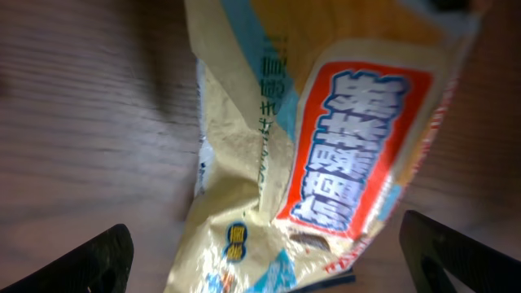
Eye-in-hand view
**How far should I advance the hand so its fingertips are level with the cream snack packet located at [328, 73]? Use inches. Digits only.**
0.7

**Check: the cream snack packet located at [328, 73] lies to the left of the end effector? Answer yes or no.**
No.

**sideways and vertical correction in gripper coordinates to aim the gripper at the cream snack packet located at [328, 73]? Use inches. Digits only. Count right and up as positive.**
[0.9, 2.2]

